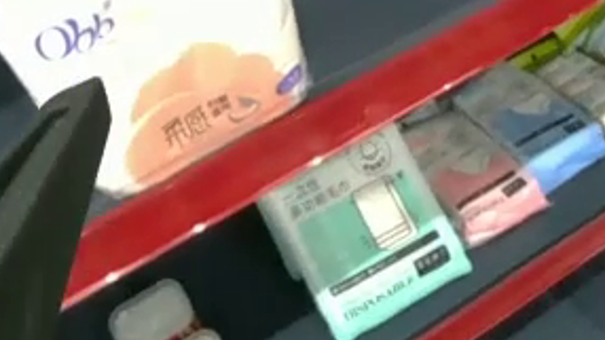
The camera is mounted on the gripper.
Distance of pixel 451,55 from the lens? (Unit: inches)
18.2 inches
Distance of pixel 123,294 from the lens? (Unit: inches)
33.4 inches
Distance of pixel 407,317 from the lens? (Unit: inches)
30.2 inches
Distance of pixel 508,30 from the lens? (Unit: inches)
18.7 inches
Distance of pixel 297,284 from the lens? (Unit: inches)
32.8 inches
